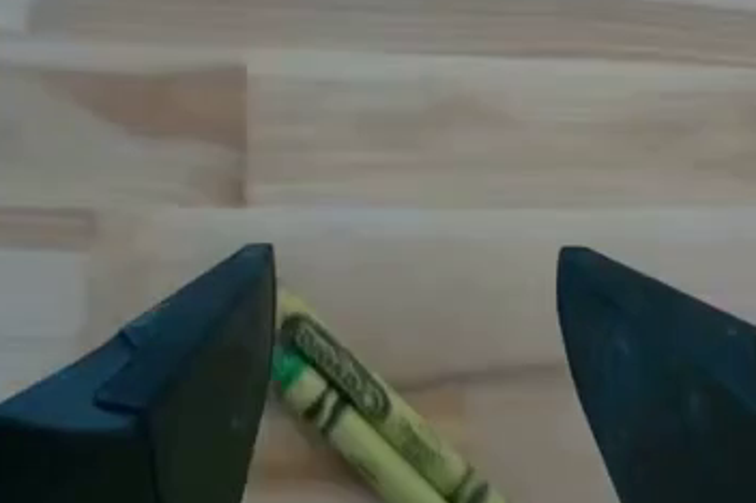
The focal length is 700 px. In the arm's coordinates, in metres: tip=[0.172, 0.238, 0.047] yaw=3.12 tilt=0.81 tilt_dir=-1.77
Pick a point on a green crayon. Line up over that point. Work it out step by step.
Green crayon: at (372, 415)
Spot straight below the gripper: (358, 342)
Gap right in the image ≈ 0.002 m
Gap up in the image ≈ -0.016 m
Image right, in the arm's axes = (cos(yaw), sin(yaw)) = (cos(3.12), sin(3.12)) = (-1.000, 0.022)
Image up, in the arm's axes = (-sin(yaw), cos(yaw)) = (-0.022, -1.000)
Move = gap right * image right + gap up * image up = 0.002 * (-1.000, 0.022) + (-0.016) * (-0.022, -1.000) = (-0.002, 0.016) m
Target = tip + move = (0.172, 0.238) + (-0.002, 0.016) = (0.170, 0.254) m
Length of the move = sqrt((-0.002)^2 + 0.016^2) = 0.016 m
Lined up before the move (within 0.02 m)? 0.016 < 0.02, so yes
